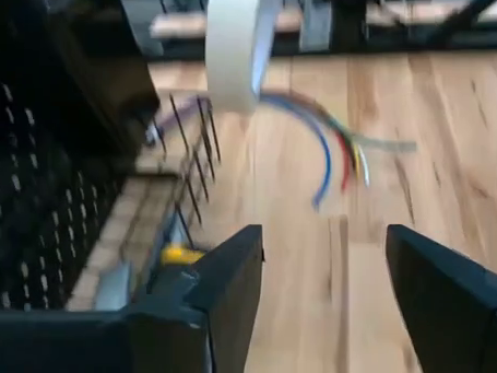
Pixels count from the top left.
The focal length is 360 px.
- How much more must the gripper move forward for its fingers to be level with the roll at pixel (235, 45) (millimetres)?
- About 56 mm, forward only.
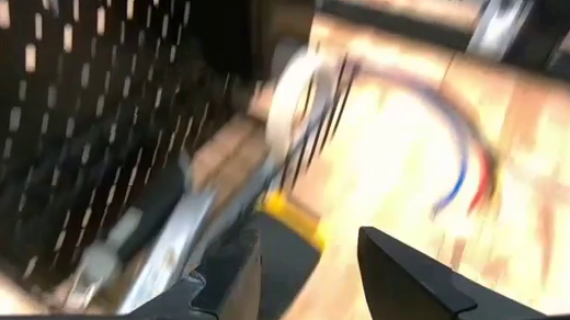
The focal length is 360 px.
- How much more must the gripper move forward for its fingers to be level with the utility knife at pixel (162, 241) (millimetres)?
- About 143 mm, forward only.
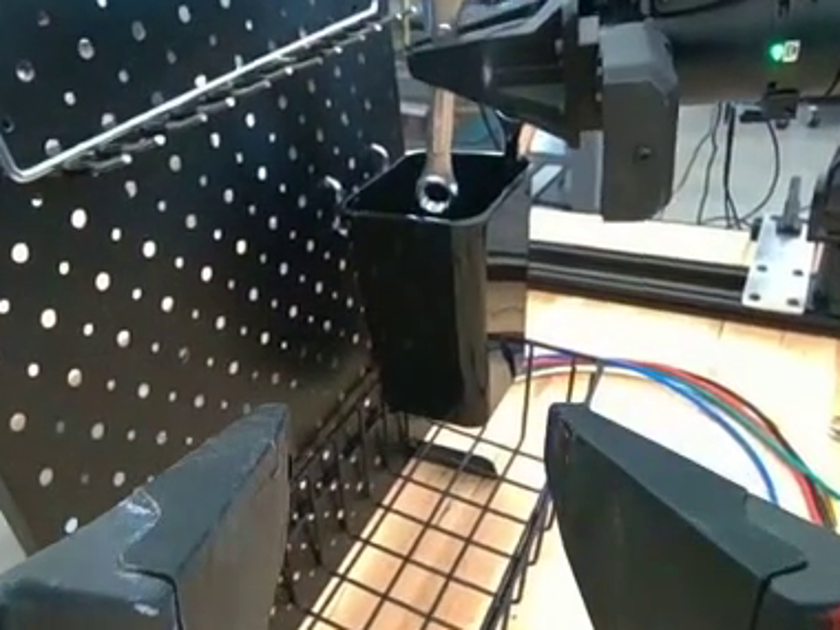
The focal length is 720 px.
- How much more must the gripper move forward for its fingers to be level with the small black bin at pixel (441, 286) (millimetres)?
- About 247 mm, forward only.
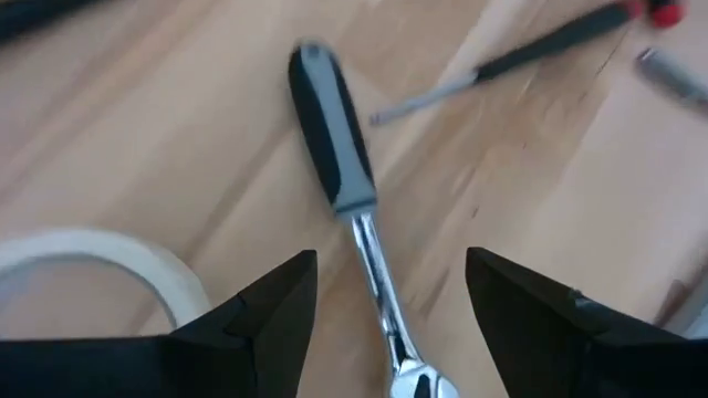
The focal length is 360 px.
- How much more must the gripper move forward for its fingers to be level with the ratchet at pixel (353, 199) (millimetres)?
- About 43 mm, forward only.
